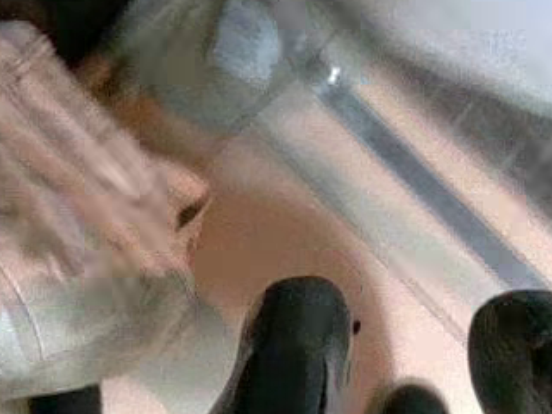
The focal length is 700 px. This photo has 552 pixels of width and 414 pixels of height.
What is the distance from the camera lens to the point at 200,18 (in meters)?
0.748

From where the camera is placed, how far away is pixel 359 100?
2.301 feet

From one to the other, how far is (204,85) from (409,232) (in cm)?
25.9

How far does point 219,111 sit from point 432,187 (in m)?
0.230

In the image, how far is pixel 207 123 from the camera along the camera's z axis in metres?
0.735

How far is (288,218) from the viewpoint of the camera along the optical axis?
69.8 cm

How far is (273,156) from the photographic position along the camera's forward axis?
0.712 metres

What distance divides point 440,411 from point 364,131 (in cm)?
28.0

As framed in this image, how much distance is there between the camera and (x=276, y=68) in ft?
2.389

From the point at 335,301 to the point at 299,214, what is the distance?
1.972 ft

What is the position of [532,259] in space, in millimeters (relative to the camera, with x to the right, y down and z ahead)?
(243, 49, 641)

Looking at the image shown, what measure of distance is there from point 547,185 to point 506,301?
0.695ft

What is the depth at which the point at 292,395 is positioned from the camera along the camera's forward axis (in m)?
0.070

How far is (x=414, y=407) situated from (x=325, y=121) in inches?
11.53

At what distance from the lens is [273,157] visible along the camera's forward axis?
71.2 centimetres

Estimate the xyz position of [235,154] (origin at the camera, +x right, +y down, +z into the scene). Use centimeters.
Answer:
(-4.0, -5.3, 72.2)

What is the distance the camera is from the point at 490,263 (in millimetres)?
649

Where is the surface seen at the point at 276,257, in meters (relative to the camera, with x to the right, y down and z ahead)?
(0.001, 0.050, 0.694)
